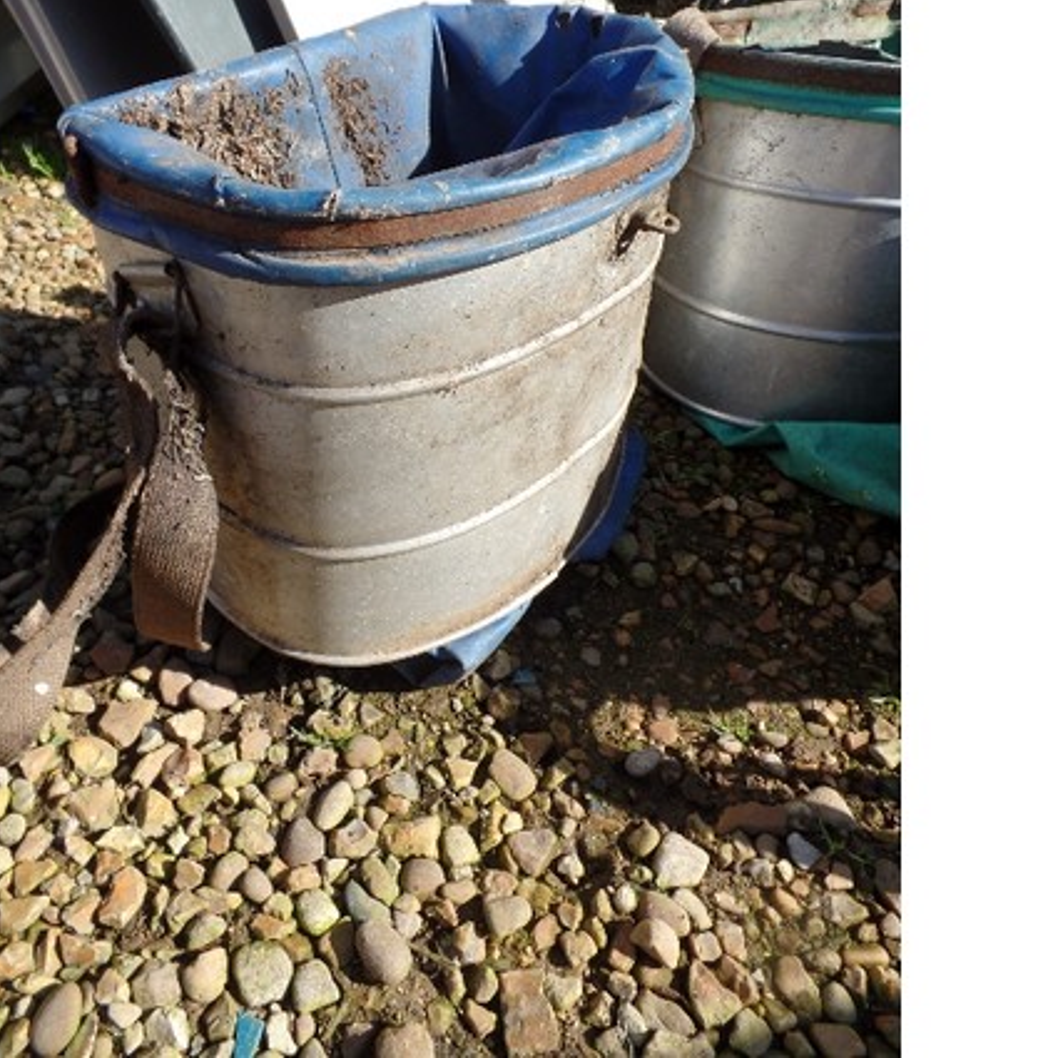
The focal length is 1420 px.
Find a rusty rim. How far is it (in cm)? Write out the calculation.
Position in the image: (359, 232)
Opposite edges: (85, 202), (673, 153)
Span in the image = √((673 - 85)² + (202 - 153)²) = 590 px
True span ≈ 33.1 cm
Distance = focal length × true span / span in the image = 1420 × 33.1 / 590 = 79.7 cm
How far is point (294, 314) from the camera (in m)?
0.821
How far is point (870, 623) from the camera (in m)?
1.151
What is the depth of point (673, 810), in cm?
101.1
